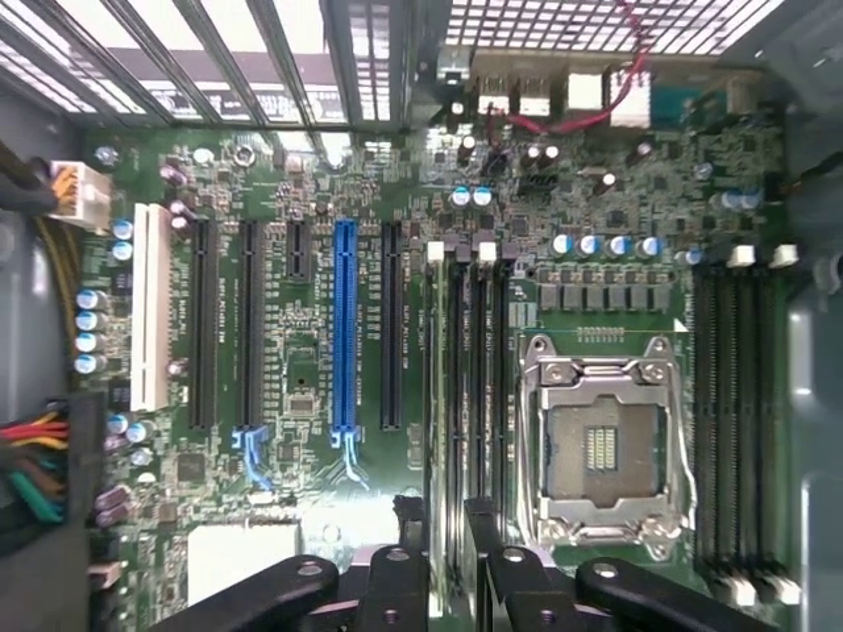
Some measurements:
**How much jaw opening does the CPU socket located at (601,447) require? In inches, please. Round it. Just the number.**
3

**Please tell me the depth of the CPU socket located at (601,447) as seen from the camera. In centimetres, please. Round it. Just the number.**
23

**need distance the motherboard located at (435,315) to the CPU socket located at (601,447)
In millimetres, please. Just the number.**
96

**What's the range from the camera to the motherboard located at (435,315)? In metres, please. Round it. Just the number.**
0.23

